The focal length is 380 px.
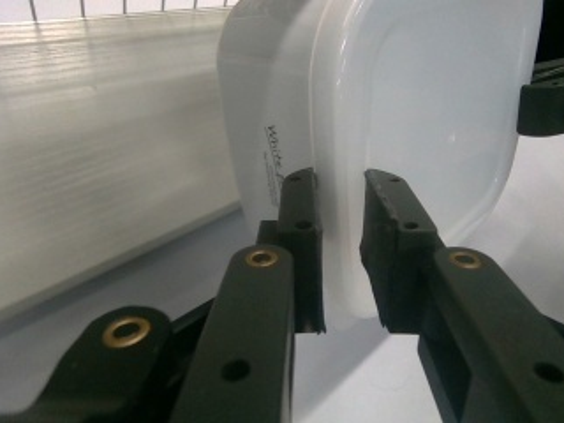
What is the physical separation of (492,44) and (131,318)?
16.5 centimetres

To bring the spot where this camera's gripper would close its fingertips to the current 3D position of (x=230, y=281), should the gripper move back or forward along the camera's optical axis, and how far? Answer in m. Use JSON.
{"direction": "back", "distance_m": 0.041}

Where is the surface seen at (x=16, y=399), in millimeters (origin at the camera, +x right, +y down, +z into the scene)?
(-93, 66, 143)

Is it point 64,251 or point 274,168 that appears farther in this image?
point 64,251

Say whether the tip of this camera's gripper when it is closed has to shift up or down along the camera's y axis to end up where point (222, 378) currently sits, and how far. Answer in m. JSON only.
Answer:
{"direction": "down", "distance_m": 0.020}

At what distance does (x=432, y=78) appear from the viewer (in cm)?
13.9

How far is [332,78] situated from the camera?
0.319 ft

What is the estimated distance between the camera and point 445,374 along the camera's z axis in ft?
0.229

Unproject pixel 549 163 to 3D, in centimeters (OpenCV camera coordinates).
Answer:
(26.5, -4.8, 35.5)

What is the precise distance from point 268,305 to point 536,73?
0.183 meters

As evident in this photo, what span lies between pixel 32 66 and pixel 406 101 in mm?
191

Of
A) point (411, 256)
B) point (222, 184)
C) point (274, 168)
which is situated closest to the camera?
point (411, 256)

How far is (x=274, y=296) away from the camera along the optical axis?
0.212 feet

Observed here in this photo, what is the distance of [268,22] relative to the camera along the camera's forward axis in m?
0.119

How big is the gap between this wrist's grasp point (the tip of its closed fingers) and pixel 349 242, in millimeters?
11

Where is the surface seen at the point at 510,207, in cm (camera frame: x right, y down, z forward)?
(18.6, -0.4, 29.6)

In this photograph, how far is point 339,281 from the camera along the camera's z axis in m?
0.122

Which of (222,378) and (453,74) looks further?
(453,74)

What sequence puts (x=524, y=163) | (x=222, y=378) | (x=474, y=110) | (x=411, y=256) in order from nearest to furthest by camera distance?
(x=222, y=378) → (x=411, y=256) → (x=474, y=110) → (x=524, y=163)

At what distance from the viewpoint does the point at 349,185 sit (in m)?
0.110

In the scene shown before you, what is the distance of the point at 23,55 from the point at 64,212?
10.0 cm

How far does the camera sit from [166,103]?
0.222 meters

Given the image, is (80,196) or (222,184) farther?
(222,184)

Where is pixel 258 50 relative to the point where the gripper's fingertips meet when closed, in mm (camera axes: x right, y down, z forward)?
(-27, -54, 14)

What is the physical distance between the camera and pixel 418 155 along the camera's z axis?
0.148 m

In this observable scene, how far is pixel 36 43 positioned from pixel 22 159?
3.20 inches

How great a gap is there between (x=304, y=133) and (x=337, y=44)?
2.7 centimetres
